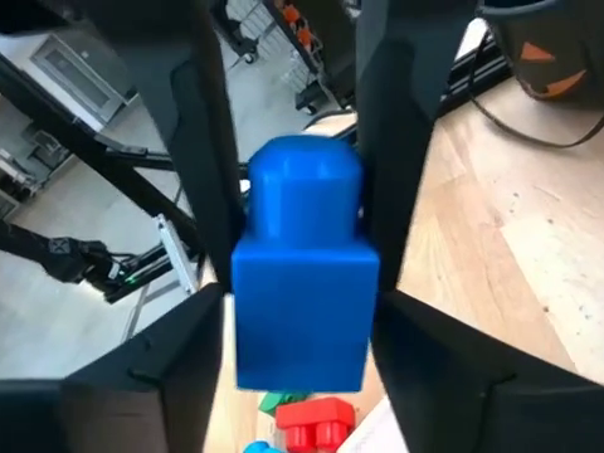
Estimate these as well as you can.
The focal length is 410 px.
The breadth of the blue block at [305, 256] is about 3cm.
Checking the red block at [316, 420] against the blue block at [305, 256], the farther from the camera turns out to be the red block.
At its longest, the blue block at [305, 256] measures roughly 6cm.
